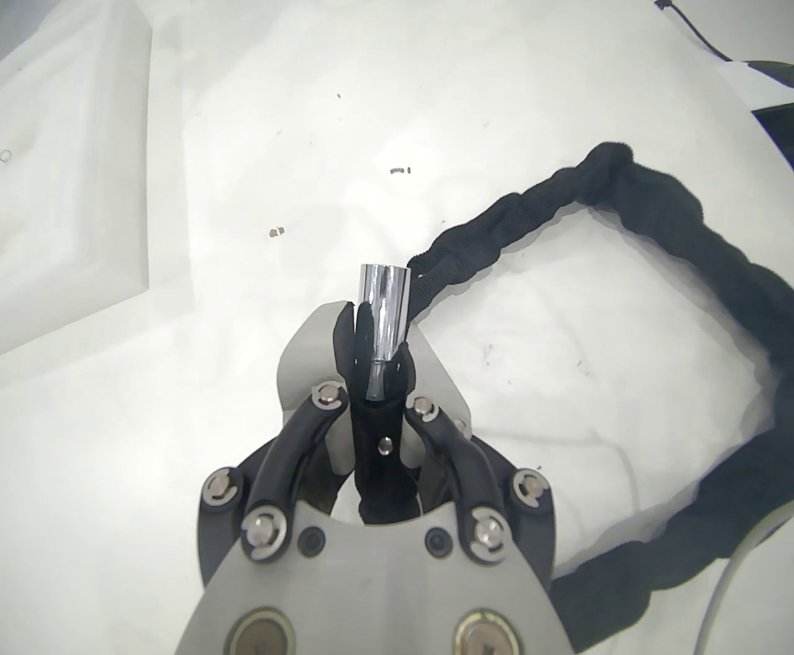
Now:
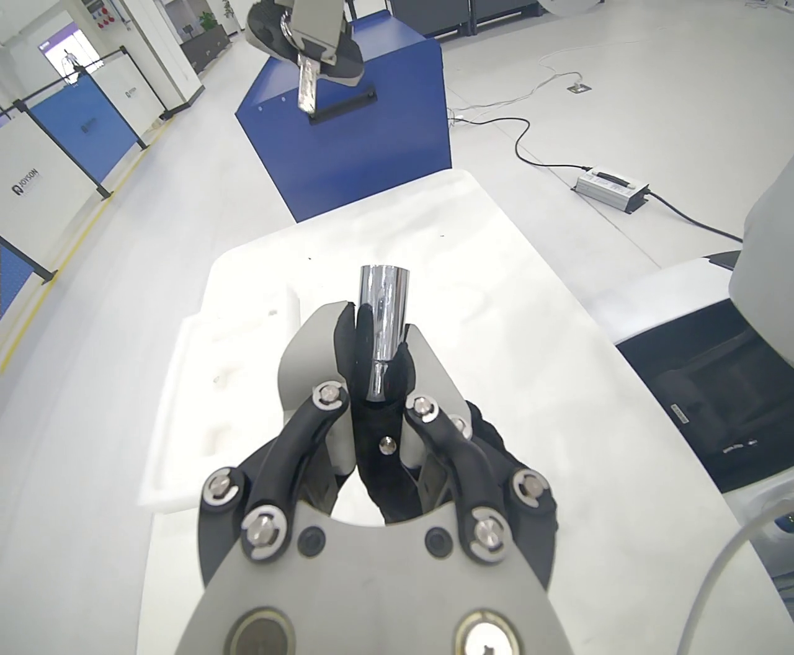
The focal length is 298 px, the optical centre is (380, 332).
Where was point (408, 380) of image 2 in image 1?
on the gripper
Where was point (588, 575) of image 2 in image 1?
[662, 412]
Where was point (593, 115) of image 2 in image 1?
out of view
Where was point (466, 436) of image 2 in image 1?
on the gripper
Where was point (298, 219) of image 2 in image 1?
out of view
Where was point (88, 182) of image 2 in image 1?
out of view
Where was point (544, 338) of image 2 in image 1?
[587, 30]
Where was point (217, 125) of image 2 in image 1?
out of view
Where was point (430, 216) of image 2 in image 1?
out of view
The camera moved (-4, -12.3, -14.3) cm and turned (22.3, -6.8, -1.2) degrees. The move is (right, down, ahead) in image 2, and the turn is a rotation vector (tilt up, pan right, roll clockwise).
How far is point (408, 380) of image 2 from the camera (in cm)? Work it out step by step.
Match in image 1: it moves with the camera, so can't triangulate
Depth ~ 10.0 cm
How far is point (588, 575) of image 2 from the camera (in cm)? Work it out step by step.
Match in image 1: (662, 412)
Lens distortion: too large to triangulate
Depth ~ 22.6 cm
